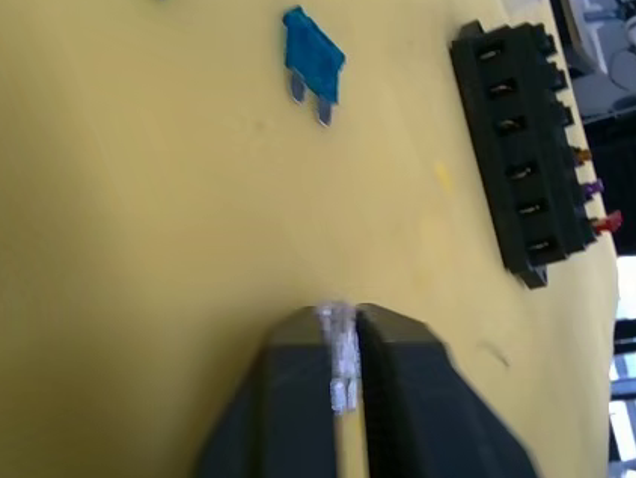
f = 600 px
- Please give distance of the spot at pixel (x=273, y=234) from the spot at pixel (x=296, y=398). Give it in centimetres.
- 4.1 cm
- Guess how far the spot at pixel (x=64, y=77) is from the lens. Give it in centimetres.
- 7.5 cm
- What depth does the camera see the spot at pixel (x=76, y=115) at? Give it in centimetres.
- 7.5 cm
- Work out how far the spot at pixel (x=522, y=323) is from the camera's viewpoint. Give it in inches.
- 9.3 in
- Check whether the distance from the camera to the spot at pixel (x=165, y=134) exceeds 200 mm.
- no
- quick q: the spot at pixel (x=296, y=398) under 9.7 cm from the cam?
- yes
